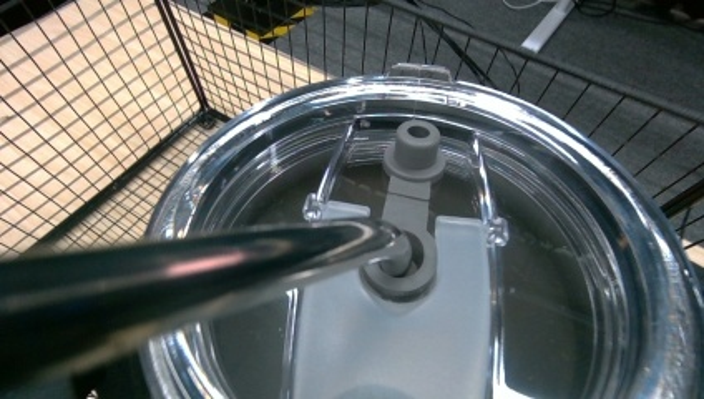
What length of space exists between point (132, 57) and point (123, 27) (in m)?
0.059

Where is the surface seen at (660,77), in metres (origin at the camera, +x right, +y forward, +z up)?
(1.135, 1.318, 0.448)

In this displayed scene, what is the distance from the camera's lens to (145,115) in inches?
12.66

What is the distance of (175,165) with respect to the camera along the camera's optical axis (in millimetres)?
302

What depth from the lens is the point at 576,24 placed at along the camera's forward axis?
1469mm

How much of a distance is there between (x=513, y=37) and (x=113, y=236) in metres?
1.535

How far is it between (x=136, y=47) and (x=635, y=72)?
1621 millimetres

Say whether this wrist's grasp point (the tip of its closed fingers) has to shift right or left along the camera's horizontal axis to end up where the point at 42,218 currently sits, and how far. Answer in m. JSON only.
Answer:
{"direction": "left", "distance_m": 0.239}

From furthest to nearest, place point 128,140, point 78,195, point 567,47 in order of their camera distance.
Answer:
point 567,47 → point 128,140 → point 78,195

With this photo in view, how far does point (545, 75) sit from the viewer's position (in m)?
1.303

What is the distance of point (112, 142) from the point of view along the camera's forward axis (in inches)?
12.36

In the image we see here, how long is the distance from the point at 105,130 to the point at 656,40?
190.2 cm

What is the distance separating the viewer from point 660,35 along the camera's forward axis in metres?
1.447

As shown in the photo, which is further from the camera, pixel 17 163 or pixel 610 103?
pixel 610 103

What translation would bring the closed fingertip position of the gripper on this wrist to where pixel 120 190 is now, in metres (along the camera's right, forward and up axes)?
(-0.194, 0.176, 0.014)

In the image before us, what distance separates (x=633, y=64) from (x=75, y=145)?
1730 millimetres

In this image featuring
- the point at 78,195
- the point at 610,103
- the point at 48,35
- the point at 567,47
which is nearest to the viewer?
the point at 78,195

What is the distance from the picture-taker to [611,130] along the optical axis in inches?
46.85

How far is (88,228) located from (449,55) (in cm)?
135.0

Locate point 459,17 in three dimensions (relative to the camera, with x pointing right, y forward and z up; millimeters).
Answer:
(436, 1454, 735)

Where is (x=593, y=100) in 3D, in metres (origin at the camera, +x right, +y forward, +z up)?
(0.841, 1.243, 0.342)

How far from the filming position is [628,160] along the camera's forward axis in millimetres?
1126

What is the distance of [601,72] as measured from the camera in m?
1.321

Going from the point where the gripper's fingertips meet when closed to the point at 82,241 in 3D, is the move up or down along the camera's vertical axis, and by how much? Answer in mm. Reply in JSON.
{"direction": "down", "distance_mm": 25}

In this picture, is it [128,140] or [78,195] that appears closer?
[78,195]

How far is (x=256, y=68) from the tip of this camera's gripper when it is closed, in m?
0.320
